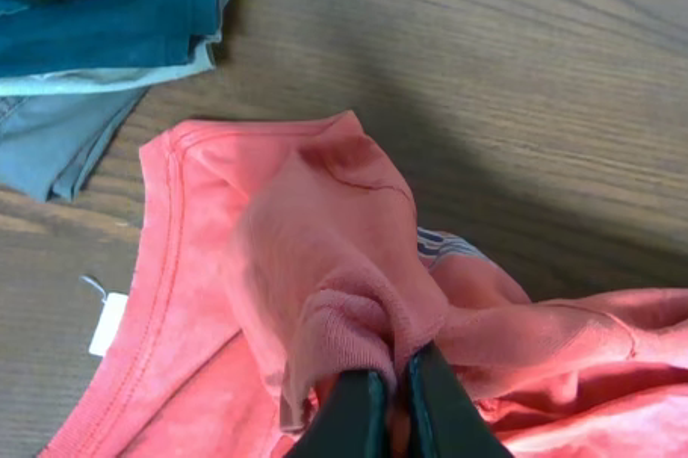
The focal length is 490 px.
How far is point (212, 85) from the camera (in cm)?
30.5
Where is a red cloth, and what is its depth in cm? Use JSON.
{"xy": [684, 381], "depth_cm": 29.1}
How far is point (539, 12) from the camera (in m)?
0.372
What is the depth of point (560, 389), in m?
0.276
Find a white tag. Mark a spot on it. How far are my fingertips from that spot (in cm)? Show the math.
Where the fingertips would meet: at (392, 361), depth ≈ 9.5 cm
White tag: at (115, 301), depth ≈ 26.5 cm
Ahead = object depth - fingertip depth = 26.5 - 9.5 = 17.0 cm
Right of the fingertips ≈ -15.2 cm
Down from the fingertips ≈ 2.8 cm
Straight-line distance = √(ahead² + right² + down²) = √(17.0² + (-15.2)² + 2.8²) = 23.0 cm
